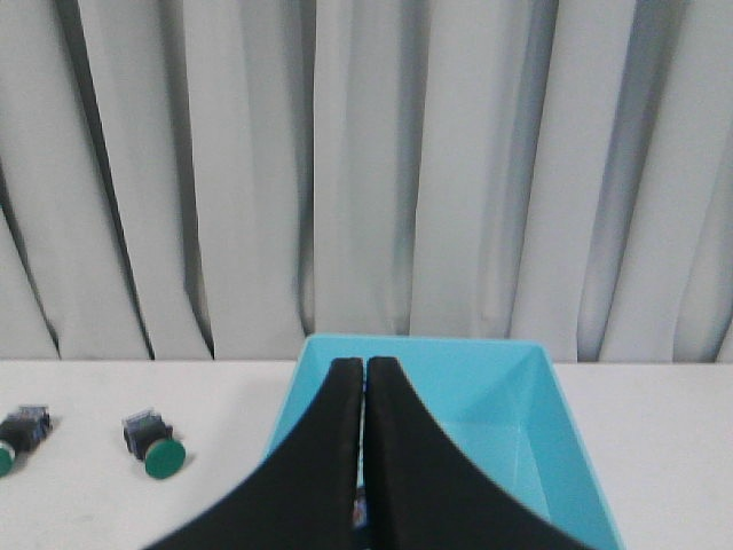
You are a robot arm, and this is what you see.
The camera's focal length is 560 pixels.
distance from camera to the box at 538,401? Report lengths in cm.
54.1 cm
distance from camera to the point at 76,258? Report lengths in cm.
65.1 cm
distance from camera to the point at 501,179? Report lengths in cm.
60.7 cm
distance from camera to the point at 22,476? Report lengths in cm.
54.4 cm
distance from camera to the point at 245,63? Report lengths in cm.
54.3 cm
distance from camera to the point at 84,335? Report lengths in cm.
71.1 cm
Tell me the distance from the viewpoint to the point at 604,425. Report lengths in cm.
60.2 cm
I'd like the distance from the camera to the point at 227,232. Report lengths in cm.
62.3 cm
